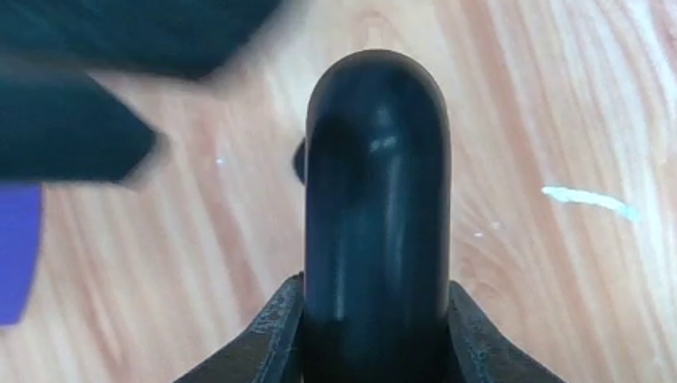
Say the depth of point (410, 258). about 0.103 m
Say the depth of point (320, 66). about 0.290 m
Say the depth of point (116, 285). about 0.356 m
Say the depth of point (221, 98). about 0.316 m
